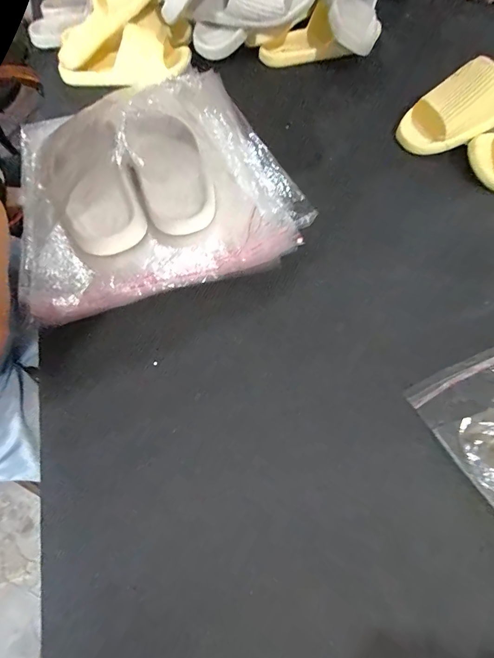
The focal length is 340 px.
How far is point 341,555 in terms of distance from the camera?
30.9 centimetres

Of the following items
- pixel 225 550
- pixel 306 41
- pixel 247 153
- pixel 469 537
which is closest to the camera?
pixel 469 537

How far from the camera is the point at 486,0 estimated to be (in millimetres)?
738

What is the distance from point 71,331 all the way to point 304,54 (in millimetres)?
655

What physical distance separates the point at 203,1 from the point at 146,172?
1.264 feet

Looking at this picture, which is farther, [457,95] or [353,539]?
[457,95]

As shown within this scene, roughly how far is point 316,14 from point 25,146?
1.883 feet

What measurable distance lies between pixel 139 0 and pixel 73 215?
1.674ft

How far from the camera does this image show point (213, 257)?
1.329ft

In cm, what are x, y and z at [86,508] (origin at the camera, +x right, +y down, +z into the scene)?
(-15.1, 16.9, 31.8)

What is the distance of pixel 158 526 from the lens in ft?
1.073

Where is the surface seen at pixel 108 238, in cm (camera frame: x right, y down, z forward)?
(-17.1, -11.2, 41.6)

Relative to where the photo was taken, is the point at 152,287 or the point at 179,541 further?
the point at 152,287

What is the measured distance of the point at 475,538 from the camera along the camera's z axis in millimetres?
283

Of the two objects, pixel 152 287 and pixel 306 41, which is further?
pixel 306 41

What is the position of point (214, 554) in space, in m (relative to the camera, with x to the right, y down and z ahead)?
(-0.031, 0.214, 0.320)

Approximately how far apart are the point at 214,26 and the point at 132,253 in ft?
1.620

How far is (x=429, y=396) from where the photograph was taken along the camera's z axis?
334 mm

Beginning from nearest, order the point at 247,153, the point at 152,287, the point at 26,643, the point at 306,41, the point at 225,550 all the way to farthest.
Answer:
the point at 225,550, the point at 152,287, the point at 247,153, the point at 306,41, the point at 26,643

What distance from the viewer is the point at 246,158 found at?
47.6 cm

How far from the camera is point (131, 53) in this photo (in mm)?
616

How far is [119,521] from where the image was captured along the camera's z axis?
0.321 meters

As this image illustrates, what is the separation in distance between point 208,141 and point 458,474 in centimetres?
49.7
